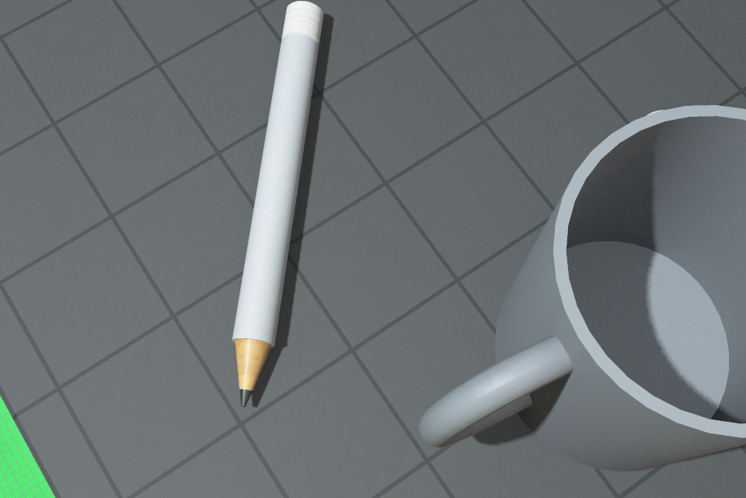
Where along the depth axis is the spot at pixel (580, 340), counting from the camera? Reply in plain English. I'd say 0.193 m.
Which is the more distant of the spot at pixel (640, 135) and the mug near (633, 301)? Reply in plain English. The mug near (633, 301) is further.
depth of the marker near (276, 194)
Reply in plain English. It's roughly 0.293 m from the lens.
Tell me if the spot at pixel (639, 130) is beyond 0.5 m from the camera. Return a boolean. false
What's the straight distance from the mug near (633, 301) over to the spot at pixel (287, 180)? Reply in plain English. It's about 0.124 m.
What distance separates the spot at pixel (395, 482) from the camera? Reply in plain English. About 0.276 m.
